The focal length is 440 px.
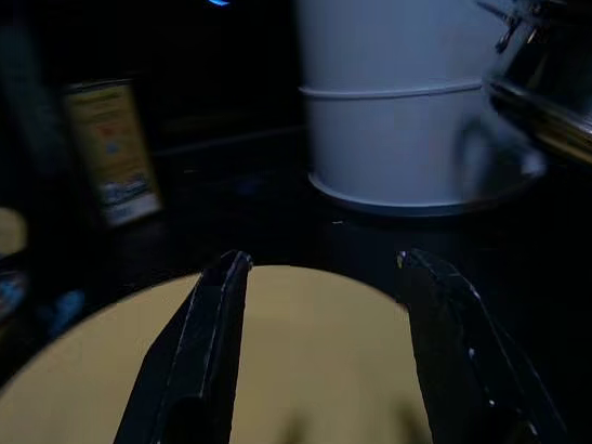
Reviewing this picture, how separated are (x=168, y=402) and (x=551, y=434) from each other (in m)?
0.054

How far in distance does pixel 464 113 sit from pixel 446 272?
0.282 metres

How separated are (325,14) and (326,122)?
8.8cm

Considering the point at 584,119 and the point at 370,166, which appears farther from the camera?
the point at 370,166

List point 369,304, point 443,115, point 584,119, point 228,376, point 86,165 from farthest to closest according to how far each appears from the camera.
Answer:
point 86,165 → point 443,115 → point 369,304 → point 584,119 → point 228,376

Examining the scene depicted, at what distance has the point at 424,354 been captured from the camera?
0.299ft

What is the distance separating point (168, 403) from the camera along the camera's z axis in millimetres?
65

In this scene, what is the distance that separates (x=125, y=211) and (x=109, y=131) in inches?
3.13

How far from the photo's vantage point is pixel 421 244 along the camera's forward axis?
1.116 feet

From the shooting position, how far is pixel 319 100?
386mm

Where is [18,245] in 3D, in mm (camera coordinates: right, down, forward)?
(-200, 17, 316)

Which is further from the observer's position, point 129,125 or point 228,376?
point 129,125

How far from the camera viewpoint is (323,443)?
0.180m

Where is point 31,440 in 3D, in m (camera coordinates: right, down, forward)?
(-0.116, 0.096, 0.194)

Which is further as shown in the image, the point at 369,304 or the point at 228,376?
the point at 369,304

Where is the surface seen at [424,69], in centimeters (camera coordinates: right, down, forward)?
(9.5, -11.3, 32.4)

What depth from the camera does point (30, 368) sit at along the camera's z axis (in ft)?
0.756

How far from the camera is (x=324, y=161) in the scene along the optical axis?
41.7 cm

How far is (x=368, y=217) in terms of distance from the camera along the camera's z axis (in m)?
0.398

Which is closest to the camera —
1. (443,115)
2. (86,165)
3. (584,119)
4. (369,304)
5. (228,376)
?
(228,376)

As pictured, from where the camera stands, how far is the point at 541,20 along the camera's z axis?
0.187 m

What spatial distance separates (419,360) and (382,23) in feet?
0.945

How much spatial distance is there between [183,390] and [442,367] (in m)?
0.046
